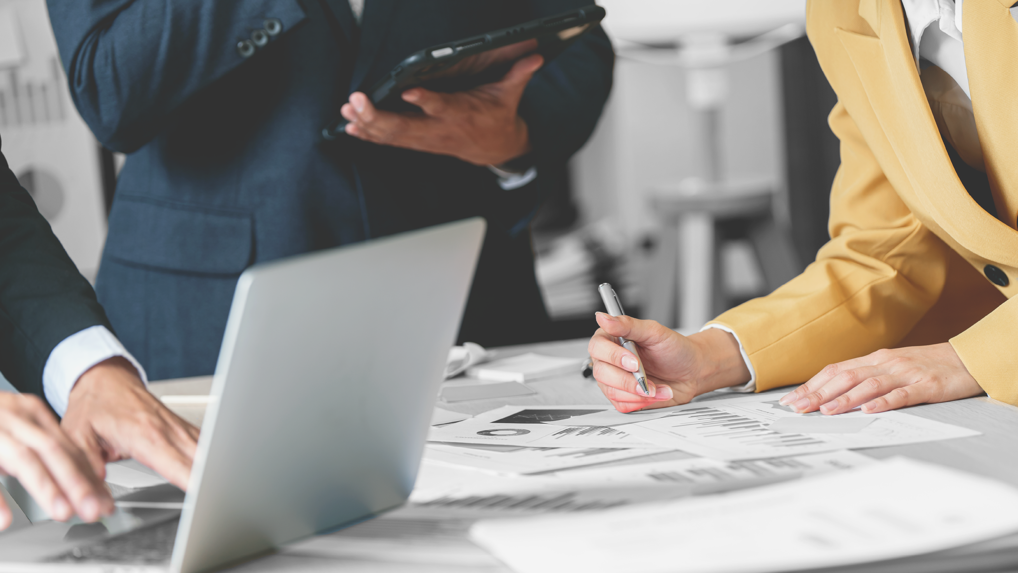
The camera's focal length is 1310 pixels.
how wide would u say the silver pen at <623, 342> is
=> 1.2 cm
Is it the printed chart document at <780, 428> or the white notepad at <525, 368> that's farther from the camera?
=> the white notepad
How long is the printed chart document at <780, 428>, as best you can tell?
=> 27.4 cm
